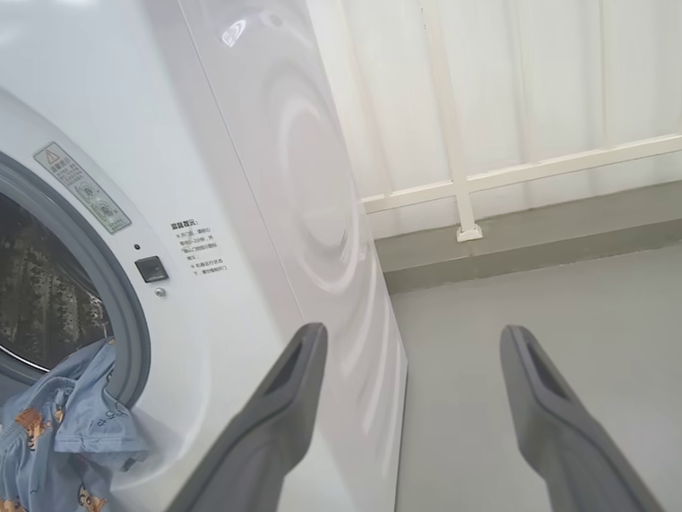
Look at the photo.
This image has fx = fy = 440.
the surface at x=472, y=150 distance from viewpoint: 48in.
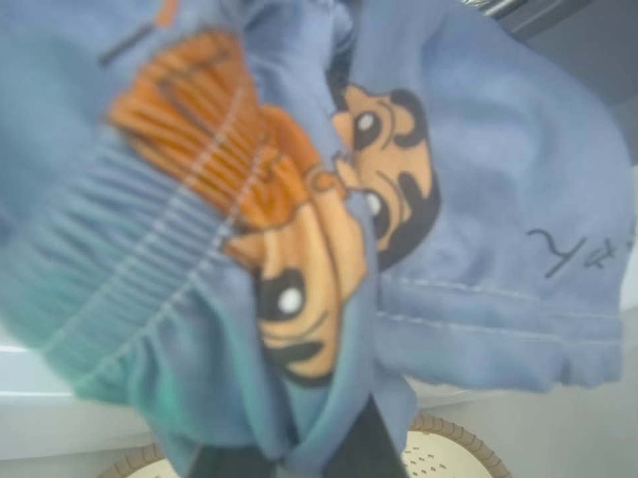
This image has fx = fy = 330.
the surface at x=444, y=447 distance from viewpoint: 9in.
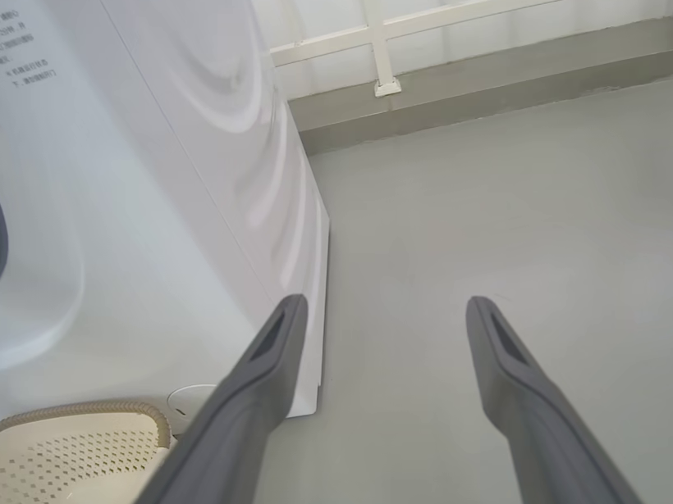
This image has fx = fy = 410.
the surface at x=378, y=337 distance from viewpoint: 24in.
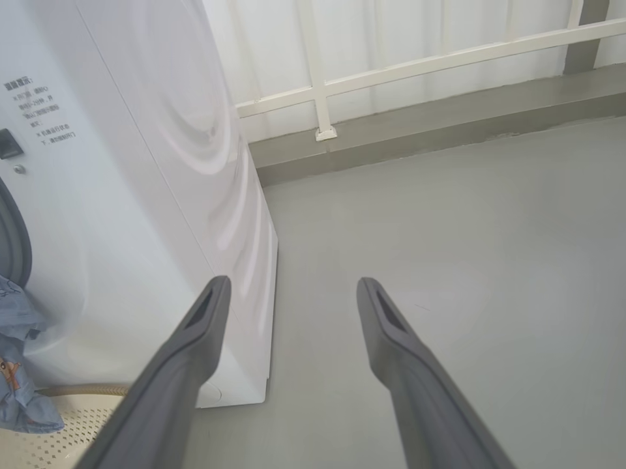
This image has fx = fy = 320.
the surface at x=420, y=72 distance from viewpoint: 43in.
